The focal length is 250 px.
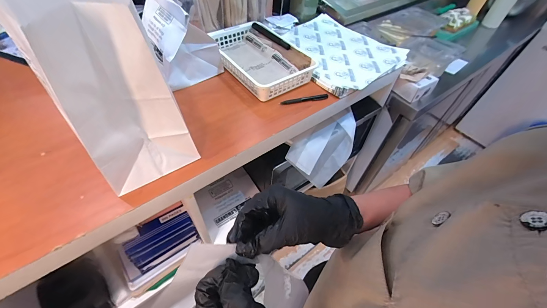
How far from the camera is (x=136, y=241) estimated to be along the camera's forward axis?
0.659m

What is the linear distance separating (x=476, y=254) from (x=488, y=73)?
1.771 meters

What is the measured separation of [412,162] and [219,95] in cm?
160.6

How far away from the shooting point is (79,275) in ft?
2.210

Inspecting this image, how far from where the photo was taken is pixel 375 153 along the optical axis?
3.659 feet

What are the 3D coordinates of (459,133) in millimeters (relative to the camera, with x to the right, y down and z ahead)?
(1426, -156, 1896)

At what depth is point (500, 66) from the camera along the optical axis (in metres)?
1.416

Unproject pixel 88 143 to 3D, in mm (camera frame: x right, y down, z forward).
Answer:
(-262, -14, 349)

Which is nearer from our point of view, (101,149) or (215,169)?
(101,149)

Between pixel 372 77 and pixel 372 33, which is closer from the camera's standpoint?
pixel 372 77

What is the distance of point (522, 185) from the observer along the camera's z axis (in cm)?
20.6

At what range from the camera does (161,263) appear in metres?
0.733

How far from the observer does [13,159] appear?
483mm

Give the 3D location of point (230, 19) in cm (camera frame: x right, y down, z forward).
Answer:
(-13.4, -41.4, 76.3)

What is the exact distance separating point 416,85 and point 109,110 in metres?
0.866

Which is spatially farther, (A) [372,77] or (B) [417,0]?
(B) [417,0]

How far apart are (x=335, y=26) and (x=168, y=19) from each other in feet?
1.901

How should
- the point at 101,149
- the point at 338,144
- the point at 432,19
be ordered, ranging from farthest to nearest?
the point at 432,19
the point at 338,144
the point at 101,149

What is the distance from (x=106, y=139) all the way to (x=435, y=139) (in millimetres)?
2078

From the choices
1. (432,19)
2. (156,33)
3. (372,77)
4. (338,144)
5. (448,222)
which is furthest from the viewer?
(432,19)

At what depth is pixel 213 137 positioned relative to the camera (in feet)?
1.808

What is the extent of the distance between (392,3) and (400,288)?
1151 mm

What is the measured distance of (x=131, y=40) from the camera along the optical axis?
30.6 cm
